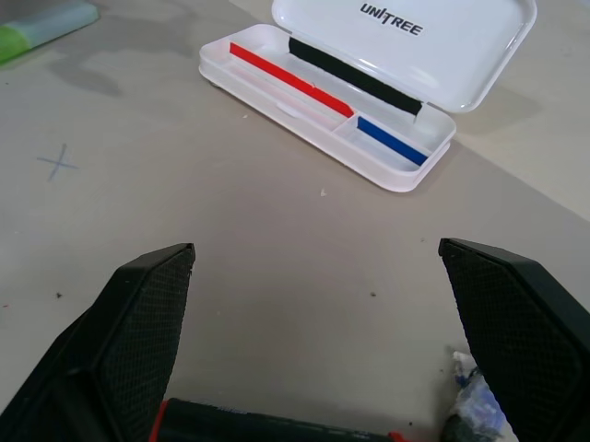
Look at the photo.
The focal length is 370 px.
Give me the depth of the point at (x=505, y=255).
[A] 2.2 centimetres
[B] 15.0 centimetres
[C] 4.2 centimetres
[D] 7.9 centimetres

D

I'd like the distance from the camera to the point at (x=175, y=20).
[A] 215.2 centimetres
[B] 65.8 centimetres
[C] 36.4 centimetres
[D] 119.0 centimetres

C

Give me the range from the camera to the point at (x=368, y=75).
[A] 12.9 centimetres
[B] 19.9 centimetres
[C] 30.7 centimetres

C

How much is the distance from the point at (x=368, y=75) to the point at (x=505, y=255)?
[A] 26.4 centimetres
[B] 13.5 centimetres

A

